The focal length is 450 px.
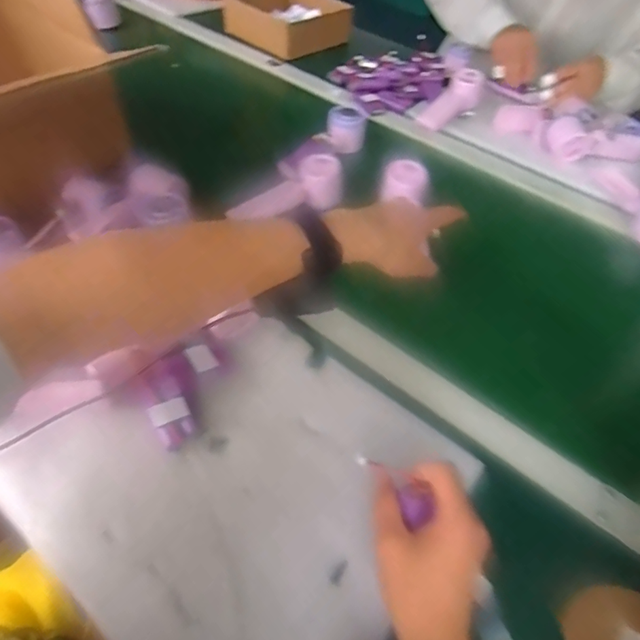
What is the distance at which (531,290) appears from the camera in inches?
31.16

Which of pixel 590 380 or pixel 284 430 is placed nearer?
pixel 284 430

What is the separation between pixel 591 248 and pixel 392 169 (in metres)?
0.360

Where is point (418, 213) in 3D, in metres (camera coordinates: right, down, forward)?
(0.092, -0.099, 0.425)

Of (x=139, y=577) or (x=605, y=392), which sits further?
(x=605, y=392)

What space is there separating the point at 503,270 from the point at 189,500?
0.664m

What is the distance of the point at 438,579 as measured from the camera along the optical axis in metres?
0.293

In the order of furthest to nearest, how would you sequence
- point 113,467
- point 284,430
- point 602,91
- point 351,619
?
point 602,91 > point 284,430 > point 113,467 > point 351,619

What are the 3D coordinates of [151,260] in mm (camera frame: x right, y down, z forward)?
(-111, -39, 298)

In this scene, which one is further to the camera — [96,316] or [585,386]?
[585,386]

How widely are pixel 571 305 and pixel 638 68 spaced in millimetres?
455

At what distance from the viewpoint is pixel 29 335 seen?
26.6 cm

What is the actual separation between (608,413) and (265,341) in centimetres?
58.1

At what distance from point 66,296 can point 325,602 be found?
10.77 inches

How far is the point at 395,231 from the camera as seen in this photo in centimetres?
39.1

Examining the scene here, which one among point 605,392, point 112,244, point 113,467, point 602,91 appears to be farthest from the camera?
point 602,91

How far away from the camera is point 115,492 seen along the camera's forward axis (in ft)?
1.175

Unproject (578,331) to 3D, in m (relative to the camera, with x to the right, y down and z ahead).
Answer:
(0.428, 0.019, 0.752)

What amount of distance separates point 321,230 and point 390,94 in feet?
2.016

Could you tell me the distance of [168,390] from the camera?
0.400 metres

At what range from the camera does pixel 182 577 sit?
0.332m

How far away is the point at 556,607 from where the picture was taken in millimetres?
339

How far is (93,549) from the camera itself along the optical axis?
1.104ft
